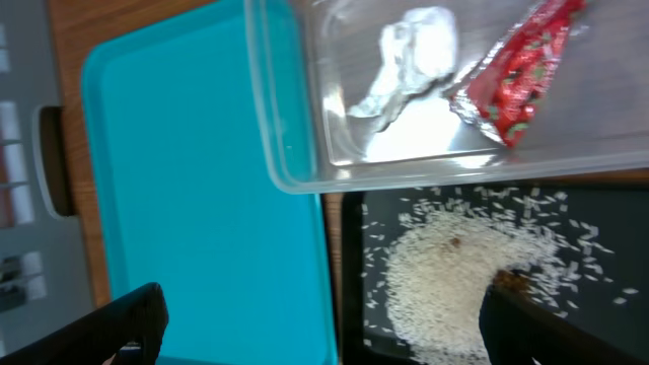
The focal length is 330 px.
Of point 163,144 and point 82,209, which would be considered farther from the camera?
point 82,209

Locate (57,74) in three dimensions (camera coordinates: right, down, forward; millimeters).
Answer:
(-367, -148, 451)

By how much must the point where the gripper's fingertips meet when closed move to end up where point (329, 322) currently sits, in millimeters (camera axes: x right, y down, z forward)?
(8, 108, 237)

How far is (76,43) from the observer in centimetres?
43.4

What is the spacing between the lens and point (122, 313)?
0.075m

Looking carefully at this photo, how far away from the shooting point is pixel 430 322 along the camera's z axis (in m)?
0.297

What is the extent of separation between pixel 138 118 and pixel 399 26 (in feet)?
1.071

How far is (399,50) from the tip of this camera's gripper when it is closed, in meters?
0.208

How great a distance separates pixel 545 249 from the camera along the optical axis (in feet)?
0.855

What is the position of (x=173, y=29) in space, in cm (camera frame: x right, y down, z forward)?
(-16.5, -16.9, 36.4)

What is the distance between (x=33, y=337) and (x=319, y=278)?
14.45 inches

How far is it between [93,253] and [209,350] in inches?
8.66

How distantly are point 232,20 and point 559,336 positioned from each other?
14.56 inches

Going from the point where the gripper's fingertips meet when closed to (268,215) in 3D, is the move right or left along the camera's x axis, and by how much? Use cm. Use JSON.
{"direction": "left", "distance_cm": 5.6}

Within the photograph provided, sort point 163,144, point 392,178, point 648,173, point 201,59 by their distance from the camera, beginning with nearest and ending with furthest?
point 392,178
point 648,173
point 201,59
point 163,144

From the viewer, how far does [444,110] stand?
0.278 metres

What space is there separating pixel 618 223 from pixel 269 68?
0.924ft

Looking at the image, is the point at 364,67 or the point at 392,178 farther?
the point at 364,67

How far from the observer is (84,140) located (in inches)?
17.49

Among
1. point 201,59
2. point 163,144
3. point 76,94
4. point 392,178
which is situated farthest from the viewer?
point 76,94

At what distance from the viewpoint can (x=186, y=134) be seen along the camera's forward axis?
379mm

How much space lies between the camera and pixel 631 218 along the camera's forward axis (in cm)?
24.0

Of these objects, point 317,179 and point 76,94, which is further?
point 76,94

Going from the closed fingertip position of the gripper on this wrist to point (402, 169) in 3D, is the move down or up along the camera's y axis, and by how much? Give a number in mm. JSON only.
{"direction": "up", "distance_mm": 45}

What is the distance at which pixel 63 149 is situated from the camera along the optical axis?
0.458m

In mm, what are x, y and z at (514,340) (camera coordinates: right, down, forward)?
(47, 38, 79)

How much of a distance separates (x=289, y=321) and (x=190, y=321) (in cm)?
13.9
